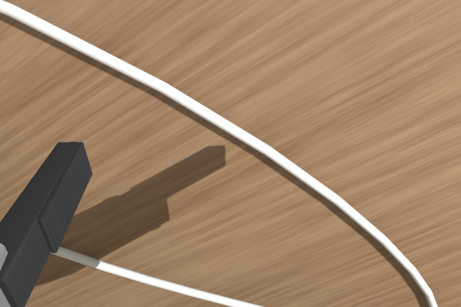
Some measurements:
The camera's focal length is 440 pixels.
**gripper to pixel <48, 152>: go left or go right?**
left

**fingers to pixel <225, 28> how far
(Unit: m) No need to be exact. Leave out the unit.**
0.07

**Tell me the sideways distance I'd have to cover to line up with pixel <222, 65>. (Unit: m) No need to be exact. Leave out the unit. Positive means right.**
-0.02

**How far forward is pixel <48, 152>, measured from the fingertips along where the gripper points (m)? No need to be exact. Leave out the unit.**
0.07

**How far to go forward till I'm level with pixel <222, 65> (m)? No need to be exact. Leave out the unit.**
0.07

